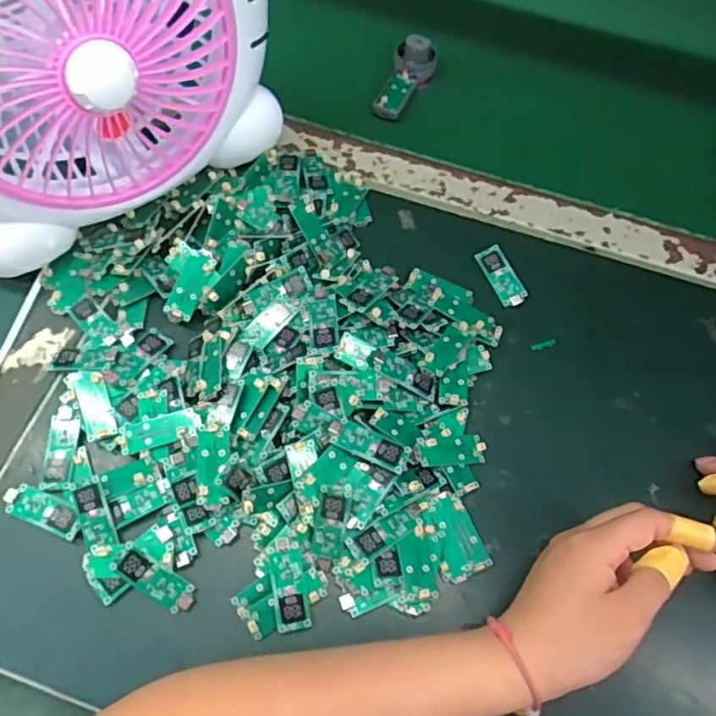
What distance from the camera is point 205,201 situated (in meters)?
0.448

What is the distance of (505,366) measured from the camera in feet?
1.357

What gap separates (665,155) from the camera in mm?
608

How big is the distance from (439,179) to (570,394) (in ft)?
0.678

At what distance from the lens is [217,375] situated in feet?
1.260

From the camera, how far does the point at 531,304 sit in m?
0.437

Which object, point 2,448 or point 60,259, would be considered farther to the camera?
point 60,259

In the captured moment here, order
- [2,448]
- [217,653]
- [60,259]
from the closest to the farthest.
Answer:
[217,653] < [2,448] < [60,259]

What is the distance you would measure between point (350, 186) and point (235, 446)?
230 millimetres

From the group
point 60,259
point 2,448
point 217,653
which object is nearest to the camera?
point 217,653

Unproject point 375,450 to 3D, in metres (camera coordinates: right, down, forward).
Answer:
(0.011, 0.057, 0.361)

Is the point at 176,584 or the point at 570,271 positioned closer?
the point at 176,584

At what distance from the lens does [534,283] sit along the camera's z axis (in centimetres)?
43.9

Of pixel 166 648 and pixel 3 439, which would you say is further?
pixel 3 439

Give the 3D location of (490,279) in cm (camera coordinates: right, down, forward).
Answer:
(10.1, -6.0, 44.9)

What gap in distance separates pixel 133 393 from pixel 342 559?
0.173m

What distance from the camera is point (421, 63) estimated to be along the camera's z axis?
54.0cm

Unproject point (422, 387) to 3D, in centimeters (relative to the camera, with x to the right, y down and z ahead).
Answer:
(4.3, 2.0, 39.6)

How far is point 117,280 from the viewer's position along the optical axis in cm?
42.8

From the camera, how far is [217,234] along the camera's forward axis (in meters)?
0.443

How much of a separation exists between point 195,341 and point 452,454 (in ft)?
0.635

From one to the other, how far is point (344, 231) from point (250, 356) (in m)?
0.124
